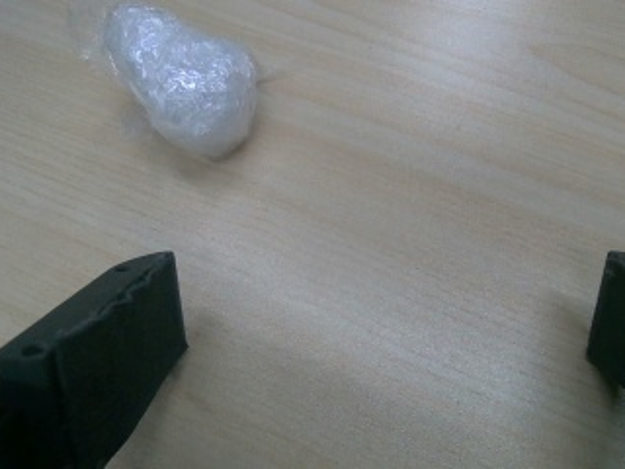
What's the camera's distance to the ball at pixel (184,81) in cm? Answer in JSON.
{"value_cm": 11.2}
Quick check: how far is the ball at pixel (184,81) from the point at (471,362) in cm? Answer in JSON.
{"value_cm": 10.0}
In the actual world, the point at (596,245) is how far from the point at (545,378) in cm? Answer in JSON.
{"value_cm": 4.0}
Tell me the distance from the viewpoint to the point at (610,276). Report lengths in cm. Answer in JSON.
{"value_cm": 7.4}
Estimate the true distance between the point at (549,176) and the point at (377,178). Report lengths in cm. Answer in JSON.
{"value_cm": 5.0}
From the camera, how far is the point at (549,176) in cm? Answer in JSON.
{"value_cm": 11.7}
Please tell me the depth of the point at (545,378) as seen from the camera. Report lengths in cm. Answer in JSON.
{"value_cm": 9.4}
